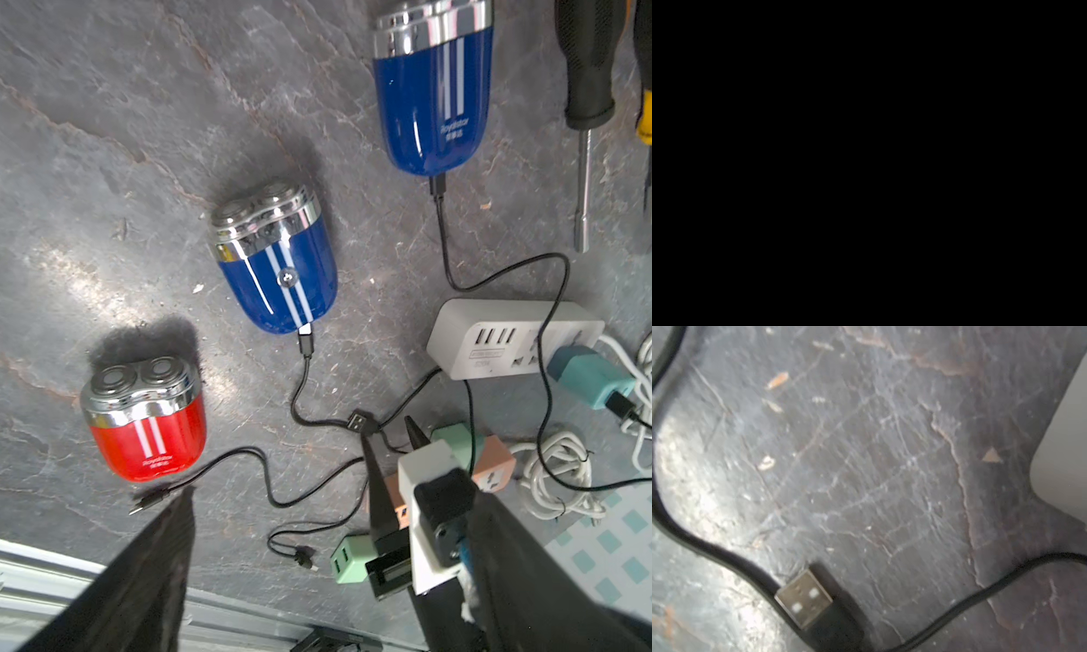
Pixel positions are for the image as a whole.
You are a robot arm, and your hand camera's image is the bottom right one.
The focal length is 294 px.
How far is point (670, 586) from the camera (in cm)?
8.9
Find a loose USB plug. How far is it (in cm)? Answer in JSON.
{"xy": [804, 600], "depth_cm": 9.3}
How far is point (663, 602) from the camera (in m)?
0.09
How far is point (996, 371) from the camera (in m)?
0.09
